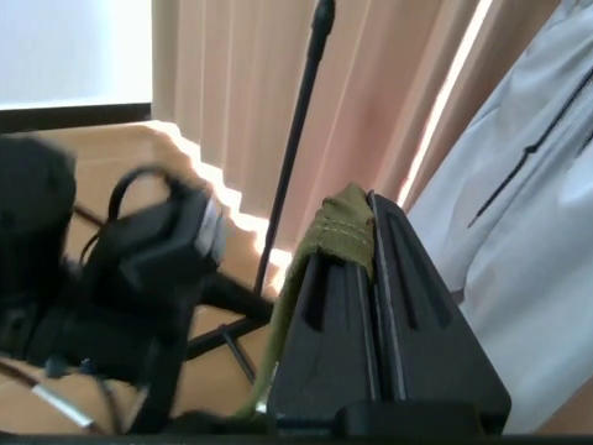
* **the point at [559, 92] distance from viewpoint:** 0.50 m
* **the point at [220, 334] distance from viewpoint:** 1.06 m
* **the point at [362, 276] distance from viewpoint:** 0.10 m
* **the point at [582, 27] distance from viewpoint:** 0.46 m
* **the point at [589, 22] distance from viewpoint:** 0.45 m
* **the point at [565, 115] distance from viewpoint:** 0.50 m
